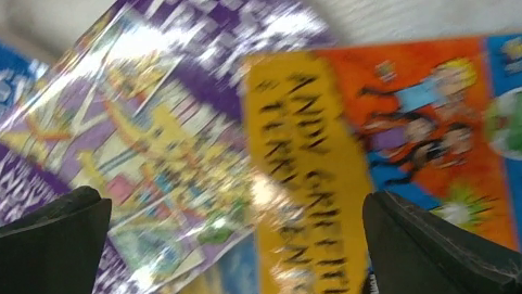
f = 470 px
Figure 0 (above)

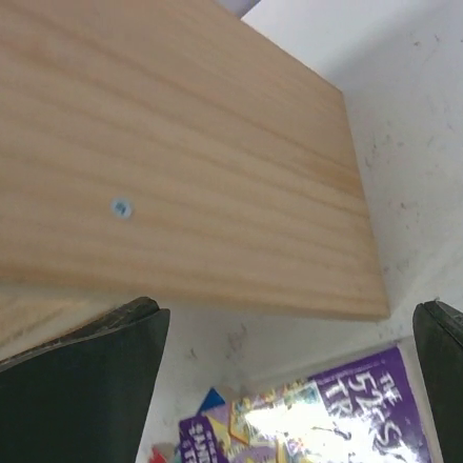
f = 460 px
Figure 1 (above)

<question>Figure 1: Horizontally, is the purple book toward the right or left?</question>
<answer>Right</answer>
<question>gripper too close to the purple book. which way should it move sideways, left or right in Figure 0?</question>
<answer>Right</answer>
